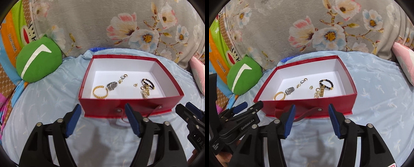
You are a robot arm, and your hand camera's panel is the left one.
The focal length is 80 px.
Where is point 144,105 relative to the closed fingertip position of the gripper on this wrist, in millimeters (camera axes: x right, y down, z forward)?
(104, 19, 40)

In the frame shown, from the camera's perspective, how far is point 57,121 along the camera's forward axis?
0.07m

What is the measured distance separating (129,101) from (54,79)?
38.6cm

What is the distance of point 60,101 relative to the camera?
267 mm

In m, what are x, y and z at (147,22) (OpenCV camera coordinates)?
(0.255, -0.346, 0.295)

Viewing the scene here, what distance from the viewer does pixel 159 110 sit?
7.80 inches

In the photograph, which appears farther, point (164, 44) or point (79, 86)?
point (164, 44)

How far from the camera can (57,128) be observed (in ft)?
0.19

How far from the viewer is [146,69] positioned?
369 millimetres

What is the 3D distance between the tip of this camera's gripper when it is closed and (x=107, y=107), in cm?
5.9

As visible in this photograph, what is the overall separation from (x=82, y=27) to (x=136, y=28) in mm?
314

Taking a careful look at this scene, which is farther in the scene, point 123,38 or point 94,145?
point 123,38

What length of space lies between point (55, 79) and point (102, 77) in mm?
252

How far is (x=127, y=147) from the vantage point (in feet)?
0.48

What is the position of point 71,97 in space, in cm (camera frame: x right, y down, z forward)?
(-12.1, 5.2, 28.5)

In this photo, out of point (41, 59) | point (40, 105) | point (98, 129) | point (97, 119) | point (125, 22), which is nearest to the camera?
point (98, 129)

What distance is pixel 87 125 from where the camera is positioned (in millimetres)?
205

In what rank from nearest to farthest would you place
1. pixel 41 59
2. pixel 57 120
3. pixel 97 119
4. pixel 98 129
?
pixel 57 120, pixel 98 129, pixel 97 119, pixel 41 59

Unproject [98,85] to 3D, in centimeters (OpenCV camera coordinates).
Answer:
(-1.7, 0.9, 32.3)

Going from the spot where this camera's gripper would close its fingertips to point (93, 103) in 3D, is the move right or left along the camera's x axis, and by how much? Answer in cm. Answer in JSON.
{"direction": "left", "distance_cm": 2.0}

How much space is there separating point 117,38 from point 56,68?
0.43 meters

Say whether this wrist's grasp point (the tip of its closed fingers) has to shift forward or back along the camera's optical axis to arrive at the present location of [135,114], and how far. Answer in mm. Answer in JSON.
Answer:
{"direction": "back", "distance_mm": 47}

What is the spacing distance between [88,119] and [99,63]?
25.6cm

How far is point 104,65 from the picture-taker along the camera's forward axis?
0.38 meters

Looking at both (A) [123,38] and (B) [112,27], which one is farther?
(A) [123,38]

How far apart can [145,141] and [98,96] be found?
0.795ft

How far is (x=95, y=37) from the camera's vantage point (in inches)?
16.53
